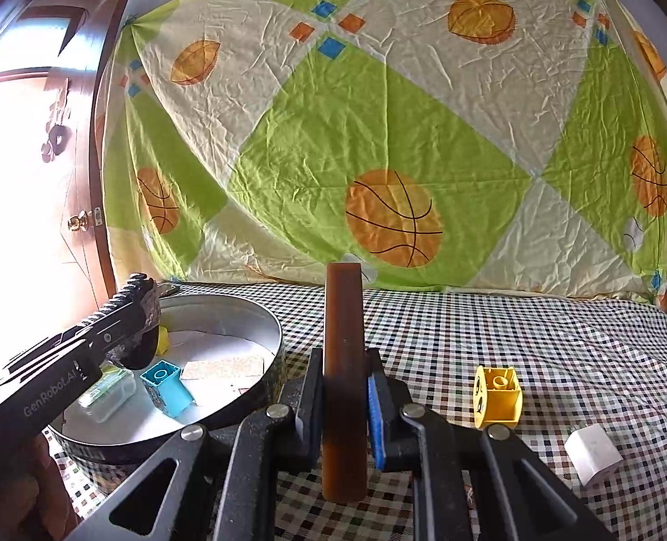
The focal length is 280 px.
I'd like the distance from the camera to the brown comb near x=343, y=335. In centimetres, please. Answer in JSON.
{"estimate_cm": 10.7}
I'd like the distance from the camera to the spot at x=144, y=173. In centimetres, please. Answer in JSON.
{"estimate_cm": 52.3}
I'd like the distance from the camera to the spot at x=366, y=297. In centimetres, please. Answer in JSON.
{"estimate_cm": 46.9}
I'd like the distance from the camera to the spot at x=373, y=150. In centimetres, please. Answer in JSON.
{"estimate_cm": 40.4}
